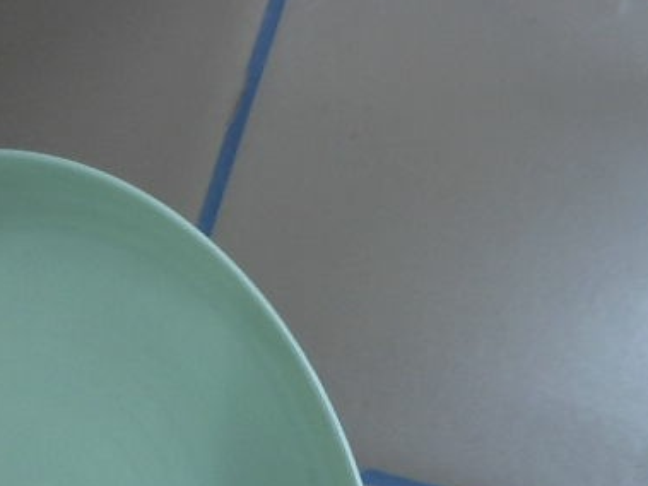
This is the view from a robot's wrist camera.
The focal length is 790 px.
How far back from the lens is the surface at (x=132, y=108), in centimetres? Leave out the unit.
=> 42.6
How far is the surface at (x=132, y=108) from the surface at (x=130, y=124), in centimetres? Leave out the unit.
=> 0.9
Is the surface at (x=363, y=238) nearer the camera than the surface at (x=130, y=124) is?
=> no
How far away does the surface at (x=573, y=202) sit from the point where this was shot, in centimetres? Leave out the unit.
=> 57.8
